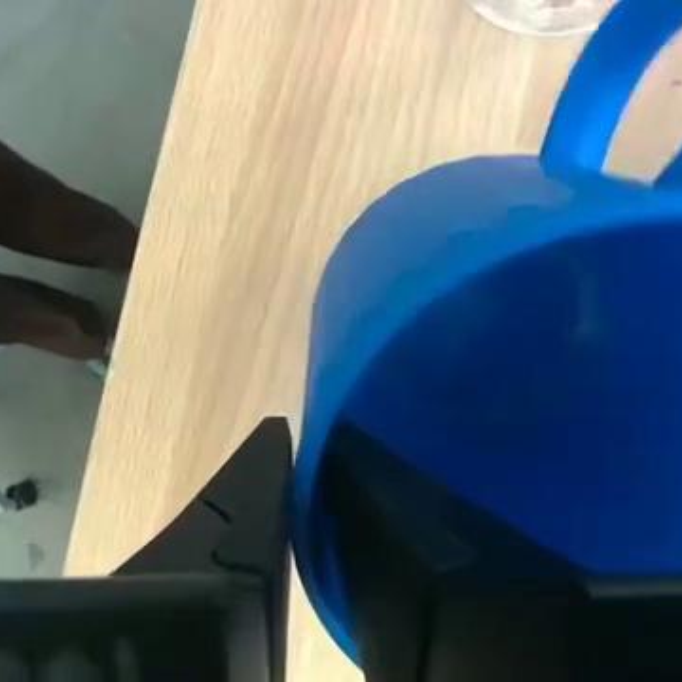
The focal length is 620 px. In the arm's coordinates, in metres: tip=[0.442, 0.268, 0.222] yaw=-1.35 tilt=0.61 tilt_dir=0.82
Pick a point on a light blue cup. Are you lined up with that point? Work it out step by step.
Light blue cup: at (592, 332)
Going straight down, the gripper lands at: (394, 435)
Offset right in the image: about 0.049 m
Offset up in the image: about 0.023 m
Image right, in the arm's axes = (cos(yaw), sin(yaw)) = (cos(-1.35), sin(-1.35)) = (0.219, -0.976)
Image up, in the arm's axes = (-sin(yaw), cos(yaw)) = (0.976, 0.219)
Move = offset right * image right + offset up * image up = 0.049 * (0.219, -0.976) + 0.023 * (0.976, 0.219) = (0.033, -0.043) m
Target = tip + move = (0.442, 0.268) + (0.033, -0.043) = (0.475, 0.225) m
Length of the move = sqrt(0.033^2 + (-0.043)^2) = 0.054 m
Lined up (within 0.02 m)? 0.054 >= 0.02, so no
